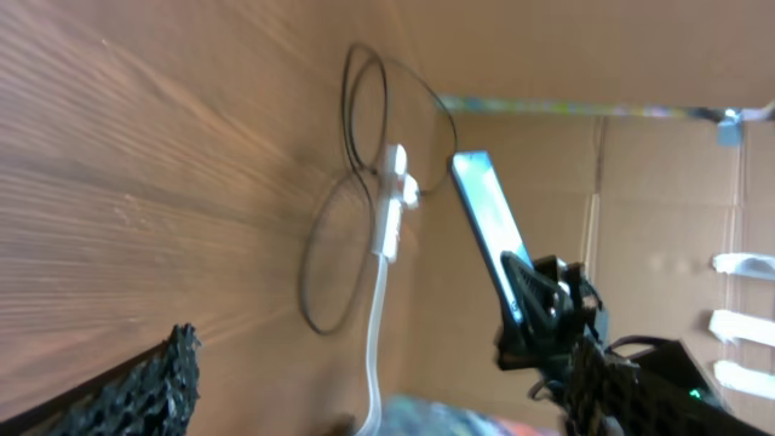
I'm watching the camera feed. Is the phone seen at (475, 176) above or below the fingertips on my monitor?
Above

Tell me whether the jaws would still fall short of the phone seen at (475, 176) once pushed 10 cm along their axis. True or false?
True

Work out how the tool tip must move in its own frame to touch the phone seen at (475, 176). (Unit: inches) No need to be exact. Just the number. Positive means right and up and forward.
+3, -2, +11

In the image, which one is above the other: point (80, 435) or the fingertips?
The fingertips

